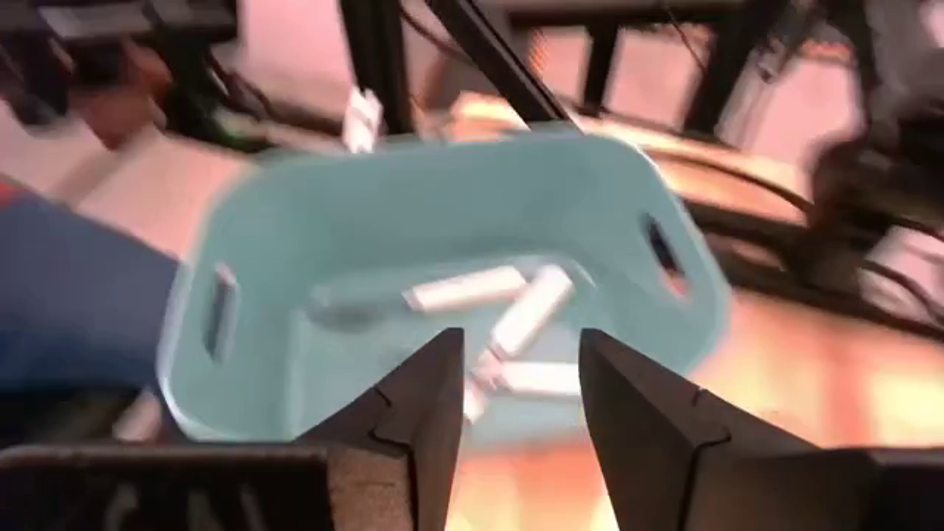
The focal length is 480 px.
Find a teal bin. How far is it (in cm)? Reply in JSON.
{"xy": [339, 229], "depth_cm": 33.7}
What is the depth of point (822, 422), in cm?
31.1
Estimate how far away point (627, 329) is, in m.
0.333
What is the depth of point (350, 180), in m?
0.311
